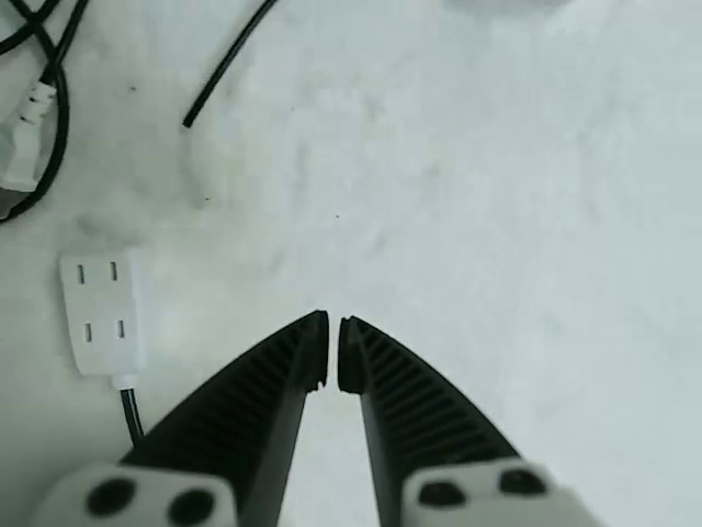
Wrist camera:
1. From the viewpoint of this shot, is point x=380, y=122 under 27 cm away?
Yes.
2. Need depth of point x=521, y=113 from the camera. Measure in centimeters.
20.2 cm.
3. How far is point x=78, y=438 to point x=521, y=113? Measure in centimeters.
22.5 cm.
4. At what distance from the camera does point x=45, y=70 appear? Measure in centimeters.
18.9 cm.
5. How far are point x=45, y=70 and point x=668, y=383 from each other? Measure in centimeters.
28.4 cm.
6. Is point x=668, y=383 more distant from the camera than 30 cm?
No.
